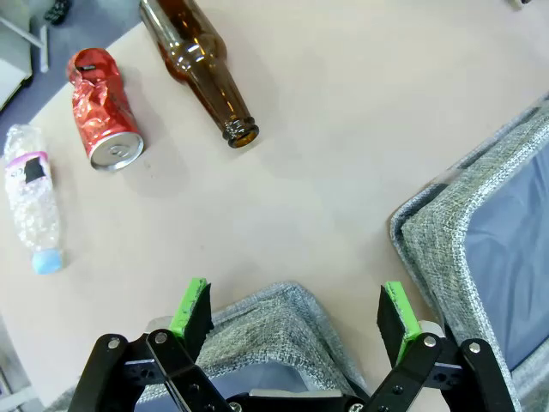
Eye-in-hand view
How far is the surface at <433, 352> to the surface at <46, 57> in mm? 1979 mm
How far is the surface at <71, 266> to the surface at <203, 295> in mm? 238 mm
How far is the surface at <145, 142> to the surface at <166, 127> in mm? 25 mm
